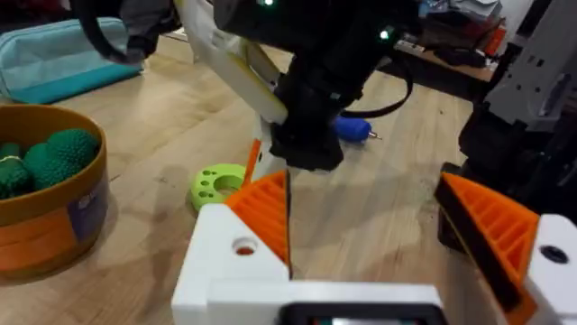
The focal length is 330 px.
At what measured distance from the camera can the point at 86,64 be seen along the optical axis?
1.723 feet

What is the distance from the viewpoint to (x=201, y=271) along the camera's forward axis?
97 millimetres

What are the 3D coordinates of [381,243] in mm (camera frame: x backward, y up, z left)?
(-390, -92, -114)

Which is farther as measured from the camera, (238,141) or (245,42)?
(238,141)

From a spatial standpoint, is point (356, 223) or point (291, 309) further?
point (356, 223)

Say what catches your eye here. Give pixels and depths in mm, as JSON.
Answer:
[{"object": "bucket", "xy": [54, 193], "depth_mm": 242}, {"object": "vegetable", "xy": [216, 182], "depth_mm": 396}]

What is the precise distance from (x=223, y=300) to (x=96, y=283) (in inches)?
10.24

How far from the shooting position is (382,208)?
44.3 cm

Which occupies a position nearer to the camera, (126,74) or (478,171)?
(478,171)

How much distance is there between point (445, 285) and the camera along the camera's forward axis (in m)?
0.36

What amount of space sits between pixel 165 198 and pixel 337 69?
254 millimetres

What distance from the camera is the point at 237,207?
13.1cm

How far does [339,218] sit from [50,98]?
464mm

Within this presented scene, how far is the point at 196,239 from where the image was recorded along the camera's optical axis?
0.11 meters

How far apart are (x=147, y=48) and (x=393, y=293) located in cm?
20.1

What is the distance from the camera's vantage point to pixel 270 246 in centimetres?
11.3

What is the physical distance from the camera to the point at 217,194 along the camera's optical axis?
0.38 metres

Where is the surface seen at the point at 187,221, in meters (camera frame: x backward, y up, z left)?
(-0.361, -0.061, 0.108)
